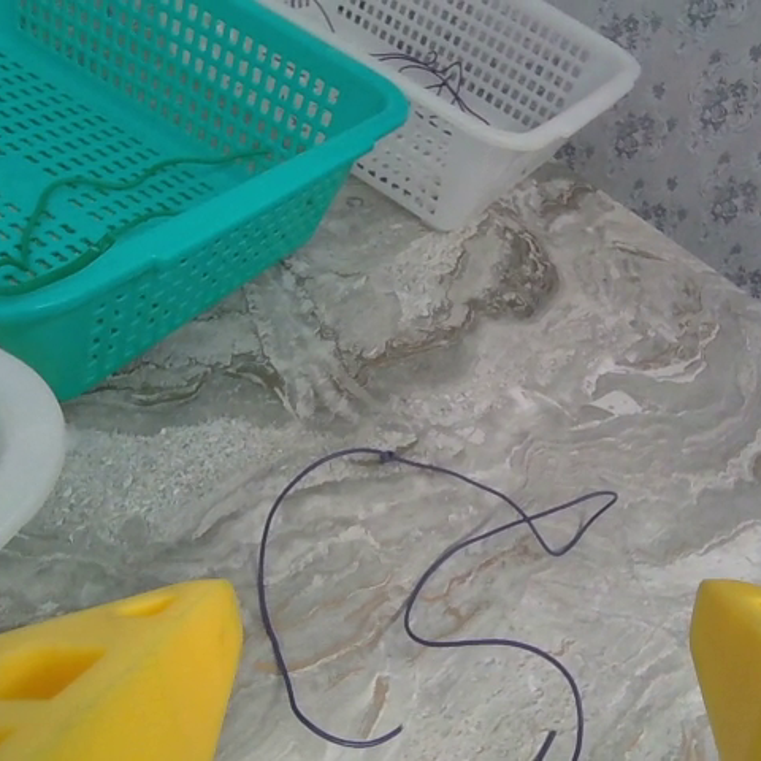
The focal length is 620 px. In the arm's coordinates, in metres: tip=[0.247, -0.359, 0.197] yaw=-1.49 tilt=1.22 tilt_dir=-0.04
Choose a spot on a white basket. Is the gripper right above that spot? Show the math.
White basket: pixel (2, 424)
Where the gripper would land: below the picture
Offset right in the picture ≈ -0.107 m
Offset up in the picture ≈ 0.066 m
Picture right, in the arm's axes = (cos(yaw), sin(yaw)) = (cos(-1.49), sin(-1.49)) = (0.081, -0.997)
Picture up, in the arm's axes = (-sin(yaw), cos(yaw)) = (0.997, 0.081)
Move = offset right × picture right + offset up × picture up = -0.107 × (0.081, -0.997) + 0.066 × (0.997, 0.081) = (0.057, 0.112) m
New position = tip + move = (0.247, -0.359) + (0.057, 0.112) = (0.304, -0.247) m
Distance to move = √(0.057² + 0.112²) = 0.126 m
Lined up (within 0.02 m)? 0.126 ≥ 0.02, so no
